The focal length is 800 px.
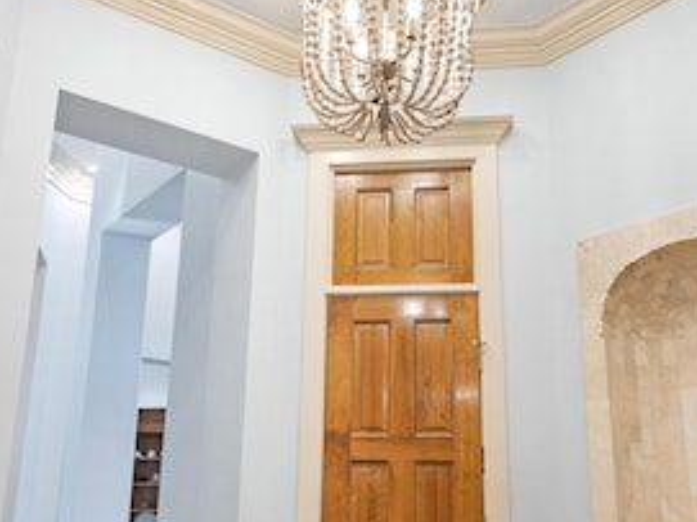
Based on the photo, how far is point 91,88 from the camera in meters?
3.15

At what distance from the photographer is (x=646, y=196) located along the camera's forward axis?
3037mm

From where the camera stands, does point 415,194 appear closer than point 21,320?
No

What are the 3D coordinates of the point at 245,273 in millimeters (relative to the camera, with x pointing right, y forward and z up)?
(-449, 3514, -58)

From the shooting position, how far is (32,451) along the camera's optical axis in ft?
21.6

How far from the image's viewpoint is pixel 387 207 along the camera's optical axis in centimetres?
354

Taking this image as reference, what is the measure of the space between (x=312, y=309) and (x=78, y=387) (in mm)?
2267

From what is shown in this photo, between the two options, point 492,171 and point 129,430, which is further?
point 129,430

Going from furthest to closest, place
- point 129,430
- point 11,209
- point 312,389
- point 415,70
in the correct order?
1. point 129,430
2. point 312,389
3. point 11,209
4. point 415,70

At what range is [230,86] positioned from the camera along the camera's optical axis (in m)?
3.58

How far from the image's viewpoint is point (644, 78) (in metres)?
3.14

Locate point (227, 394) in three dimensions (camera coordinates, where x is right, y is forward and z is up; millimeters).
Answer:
(-520, 3450, -578)

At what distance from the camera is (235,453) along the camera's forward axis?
10.8 ft

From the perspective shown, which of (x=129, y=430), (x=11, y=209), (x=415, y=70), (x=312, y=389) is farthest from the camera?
(x=129, y=430)

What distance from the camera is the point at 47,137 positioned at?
300 centimetres

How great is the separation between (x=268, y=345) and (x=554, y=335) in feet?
3.89

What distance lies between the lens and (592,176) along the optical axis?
10.7 ft

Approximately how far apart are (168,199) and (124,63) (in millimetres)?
1591

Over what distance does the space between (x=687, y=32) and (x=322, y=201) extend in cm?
161

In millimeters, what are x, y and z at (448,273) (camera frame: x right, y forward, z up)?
(427, 3400, -56)

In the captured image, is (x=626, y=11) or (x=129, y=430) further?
(x=129, y=430)

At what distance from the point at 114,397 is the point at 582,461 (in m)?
2.92

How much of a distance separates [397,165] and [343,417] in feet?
3.69
